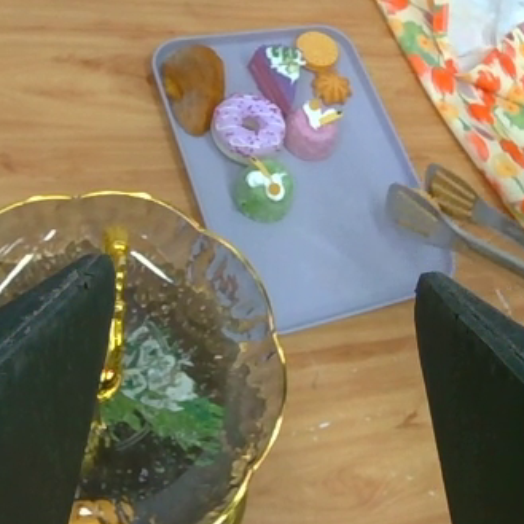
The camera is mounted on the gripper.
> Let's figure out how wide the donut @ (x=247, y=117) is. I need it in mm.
65mm
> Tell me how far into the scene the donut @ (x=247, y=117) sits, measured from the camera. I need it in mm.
631mm
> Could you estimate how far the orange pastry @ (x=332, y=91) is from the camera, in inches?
27.1in
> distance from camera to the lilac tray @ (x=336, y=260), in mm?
615mm
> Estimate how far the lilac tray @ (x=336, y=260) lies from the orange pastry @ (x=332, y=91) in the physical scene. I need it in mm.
178mm
